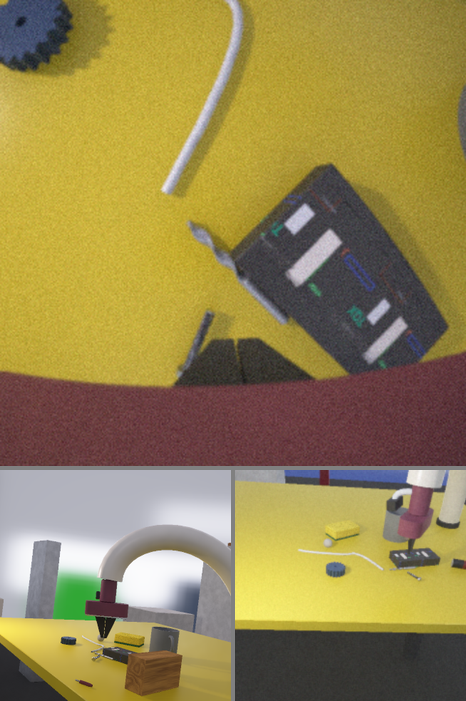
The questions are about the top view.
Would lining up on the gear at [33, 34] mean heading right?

No

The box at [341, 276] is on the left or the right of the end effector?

right

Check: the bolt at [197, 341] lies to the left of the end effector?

Yes

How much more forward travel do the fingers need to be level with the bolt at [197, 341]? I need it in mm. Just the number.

51

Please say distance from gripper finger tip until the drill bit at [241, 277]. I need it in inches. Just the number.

2.2

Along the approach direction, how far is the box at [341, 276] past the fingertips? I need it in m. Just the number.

0.036

